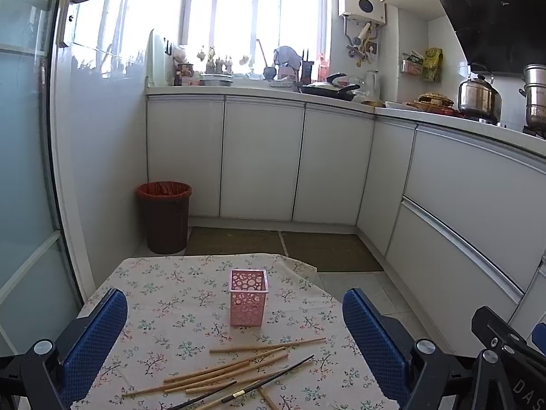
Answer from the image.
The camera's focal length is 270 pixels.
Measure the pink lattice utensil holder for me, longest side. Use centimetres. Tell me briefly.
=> I'd guess 12.2 cm.
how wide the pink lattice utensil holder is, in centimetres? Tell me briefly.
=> Approximately 7.0 cm.
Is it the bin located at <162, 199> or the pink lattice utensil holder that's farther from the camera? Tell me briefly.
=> That would be the bin.
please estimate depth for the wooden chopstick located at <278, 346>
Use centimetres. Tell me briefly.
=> Roughly 48.7 cm from the viewpoint.
